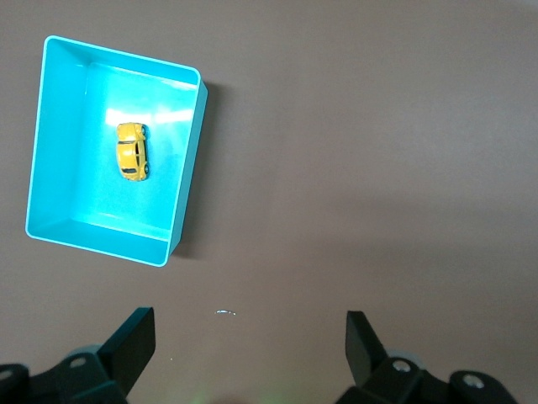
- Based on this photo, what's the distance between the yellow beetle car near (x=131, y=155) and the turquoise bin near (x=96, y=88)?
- 147 millimeters
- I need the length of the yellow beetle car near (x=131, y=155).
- 102 millimeters
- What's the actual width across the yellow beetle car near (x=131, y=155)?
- 47 millimeters
